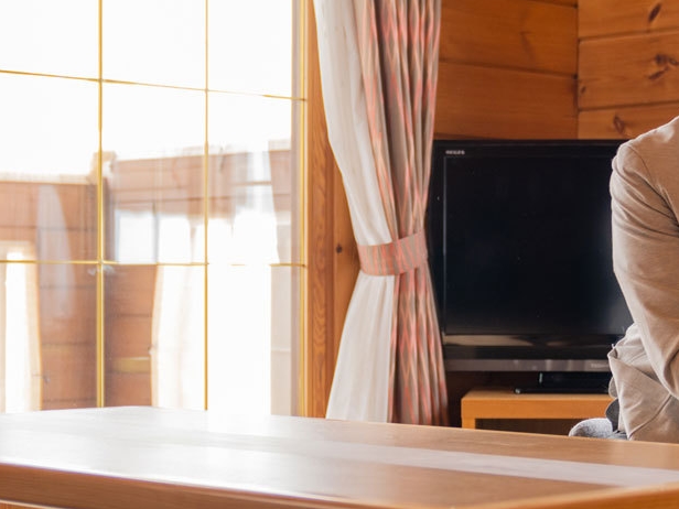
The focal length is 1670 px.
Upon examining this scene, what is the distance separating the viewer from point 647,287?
96.6 inches

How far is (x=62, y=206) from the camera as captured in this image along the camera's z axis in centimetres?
383

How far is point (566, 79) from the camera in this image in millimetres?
4734

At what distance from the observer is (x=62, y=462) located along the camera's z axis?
1841 millimetres

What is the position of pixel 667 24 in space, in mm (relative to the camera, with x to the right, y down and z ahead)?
(890, -627, 4482)

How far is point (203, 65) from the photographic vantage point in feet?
13.4

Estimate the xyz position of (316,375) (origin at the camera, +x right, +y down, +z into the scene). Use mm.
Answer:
(-54, 303, 4213)

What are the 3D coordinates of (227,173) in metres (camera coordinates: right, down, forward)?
(-0.27, -0.20, 4.13)

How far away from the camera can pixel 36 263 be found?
377 centimetres

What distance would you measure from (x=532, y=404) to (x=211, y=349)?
30.8 inches

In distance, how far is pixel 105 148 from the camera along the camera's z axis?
392 cm

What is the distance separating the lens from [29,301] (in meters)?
3.76

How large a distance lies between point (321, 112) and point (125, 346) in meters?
0.81

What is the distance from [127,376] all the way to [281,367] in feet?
1.44

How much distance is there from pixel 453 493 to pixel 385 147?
2.67 metres

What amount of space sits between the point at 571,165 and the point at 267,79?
788mm

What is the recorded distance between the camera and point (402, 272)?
13.5 ft

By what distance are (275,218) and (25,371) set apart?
78cm
